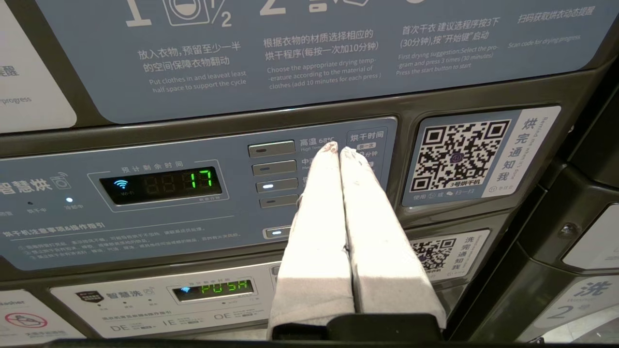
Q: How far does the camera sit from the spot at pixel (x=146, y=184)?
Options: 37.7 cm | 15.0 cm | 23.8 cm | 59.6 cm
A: 23.8 cm
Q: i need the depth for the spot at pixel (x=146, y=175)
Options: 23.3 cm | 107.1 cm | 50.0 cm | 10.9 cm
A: 23.3 cm
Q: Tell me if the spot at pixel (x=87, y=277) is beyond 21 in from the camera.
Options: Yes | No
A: No
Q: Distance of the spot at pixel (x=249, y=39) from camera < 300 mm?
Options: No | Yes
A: Yes
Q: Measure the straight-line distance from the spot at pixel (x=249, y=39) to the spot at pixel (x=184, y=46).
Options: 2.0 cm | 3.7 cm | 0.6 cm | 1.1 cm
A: 3.7 cm
